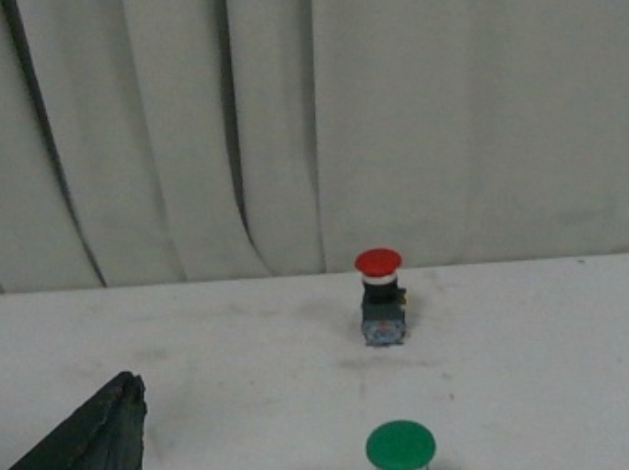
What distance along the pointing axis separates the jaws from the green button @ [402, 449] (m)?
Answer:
I'd say 0.201 metres.
